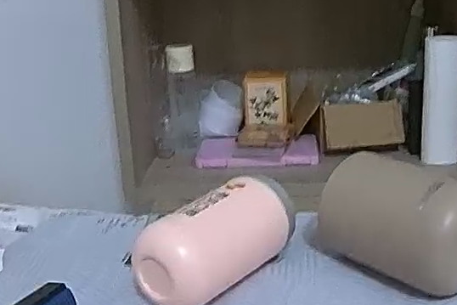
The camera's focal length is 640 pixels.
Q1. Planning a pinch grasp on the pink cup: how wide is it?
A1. 5.9 centimetres

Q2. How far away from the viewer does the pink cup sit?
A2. 37.3 centimetres

